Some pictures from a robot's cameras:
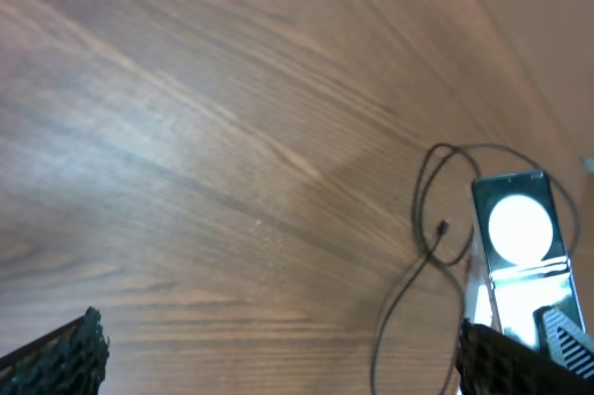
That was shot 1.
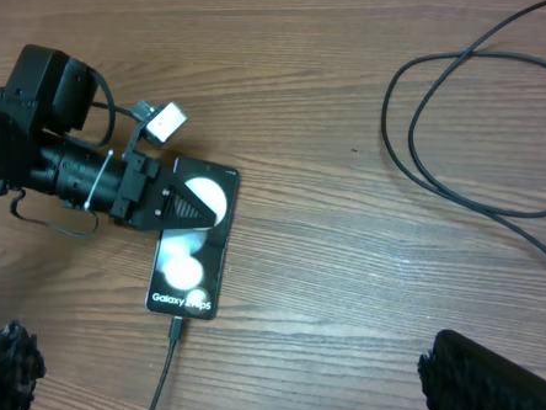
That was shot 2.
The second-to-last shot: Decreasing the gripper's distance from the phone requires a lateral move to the right.
